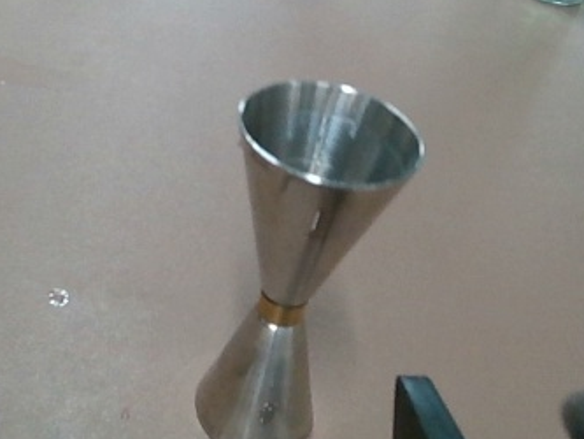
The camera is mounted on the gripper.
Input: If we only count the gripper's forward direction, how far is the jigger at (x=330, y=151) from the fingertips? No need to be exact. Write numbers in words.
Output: Three centimetres
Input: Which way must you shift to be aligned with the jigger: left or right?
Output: Right
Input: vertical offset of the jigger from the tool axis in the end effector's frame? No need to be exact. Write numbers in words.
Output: Six centimetres up
